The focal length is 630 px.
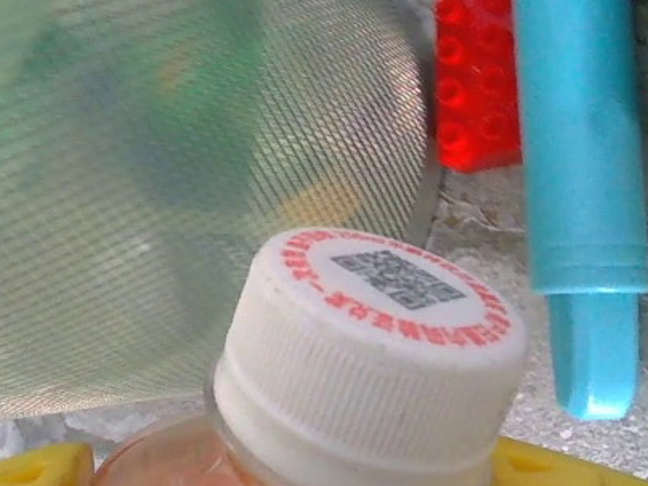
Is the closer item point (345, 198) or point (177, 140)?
point (177, 140)

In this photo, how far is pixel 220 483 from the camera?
0.215 ft

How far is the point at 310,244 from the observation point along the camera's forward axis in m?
0.074

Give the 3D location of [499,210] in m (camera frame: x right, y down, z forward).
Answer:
(0.063, -0.012, 0.232)

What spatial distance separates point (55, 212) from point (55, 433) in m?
0.349

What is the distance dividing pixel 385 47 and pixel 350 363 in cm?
18.3

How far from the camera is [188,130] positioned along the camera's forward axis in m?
0.151

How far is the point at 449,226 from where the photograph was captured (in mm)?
244

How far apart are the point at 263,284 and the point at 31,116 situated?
0.265 feet

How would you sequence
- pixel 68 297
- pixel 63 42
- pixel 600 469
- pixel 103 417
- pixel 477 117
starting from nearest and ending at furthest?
pixel 600 469 → pixel 63 42 → pixel 68 297 → pixel 477 117 → pixel 103 417

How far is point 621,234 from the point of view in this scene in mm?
180

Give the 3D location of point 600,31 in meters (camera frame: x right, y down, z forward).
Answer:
(0.079, -0.061, 0.185)

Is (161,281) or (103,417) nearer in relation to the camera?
(161,281)

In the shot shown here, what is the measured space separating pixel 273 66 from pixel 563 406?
0.129 m

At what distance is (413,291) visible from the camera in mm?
71

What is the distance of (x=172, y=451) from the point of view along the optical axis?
7.2cm

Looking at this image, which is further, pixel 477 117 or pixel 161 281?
pixel 477 117

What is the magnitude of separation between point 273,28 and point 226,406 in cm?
13.1

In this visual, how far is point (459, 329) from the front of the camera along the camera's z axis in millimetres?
66

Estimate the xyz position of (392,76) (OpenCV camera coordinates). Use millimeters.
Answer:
(23, -58, 220)

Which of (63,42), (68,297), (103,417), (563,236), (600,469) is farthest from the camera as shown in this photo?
(103,417)

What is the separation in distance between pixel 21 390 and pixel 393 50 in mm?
166

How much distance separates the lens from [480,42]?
8.66 inches
